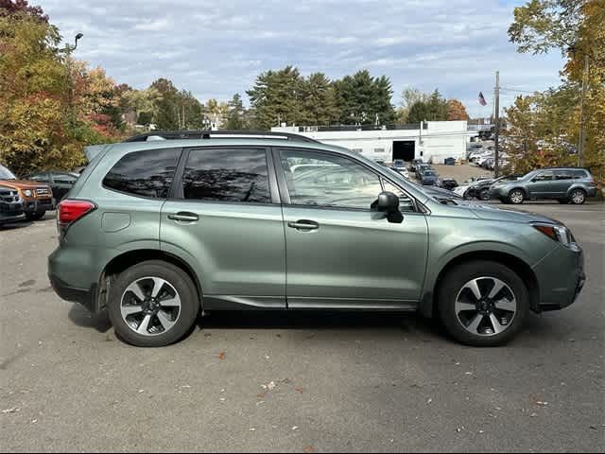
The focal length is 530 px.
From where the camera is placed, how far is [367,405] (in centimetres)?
354

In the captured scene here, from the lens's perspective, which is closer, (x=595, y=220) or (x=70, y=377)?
(x=70, y=377)

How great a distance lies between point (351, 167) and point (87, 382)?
2733mm

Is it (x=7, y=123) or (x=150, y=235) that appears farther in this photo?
(x=7, y=123)

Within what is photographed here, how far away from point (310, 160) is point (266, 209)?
592mm

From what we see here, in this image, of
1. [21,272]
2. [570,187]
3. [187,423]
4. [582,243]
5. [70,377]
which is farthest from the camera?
[570,187]

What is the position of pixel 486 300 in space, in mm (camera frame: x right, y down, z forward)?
(1596, 636, 4574)

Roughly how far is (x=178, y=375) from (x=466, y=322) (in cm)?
247

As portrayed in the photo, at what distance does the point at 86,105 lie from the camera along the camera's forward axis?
127 ft

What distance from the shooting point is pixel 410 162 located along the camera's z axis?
7812 cm

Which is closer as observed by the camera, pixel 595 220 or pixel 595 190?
pixel 595 220

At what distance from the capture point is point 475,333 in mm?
4586

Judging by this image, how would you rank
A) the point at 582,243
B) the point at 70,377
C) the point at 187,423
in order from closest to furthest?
the point at 187,423
the point at 70,377
the point at 582,243

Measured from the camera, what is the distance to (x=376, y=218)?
4500 mm

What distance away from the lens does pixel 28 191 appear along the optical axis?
1449 centimetres

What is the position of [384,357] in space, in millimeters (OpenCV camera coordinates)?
(684, 1088, 4410)

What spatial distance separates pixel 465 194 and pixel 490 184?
4.78 ft

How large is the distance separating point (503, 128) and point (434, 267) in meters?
43.6

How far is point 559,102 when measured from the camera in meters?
35.3

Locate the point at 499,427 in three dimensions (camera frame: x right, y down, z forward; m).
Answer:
(1.22, 1.23, 3.25)

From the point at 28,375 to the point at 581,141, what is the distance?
3094 cm

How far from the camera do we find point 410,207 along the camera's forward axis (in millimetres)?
4586

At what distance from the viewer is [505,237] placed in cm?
449
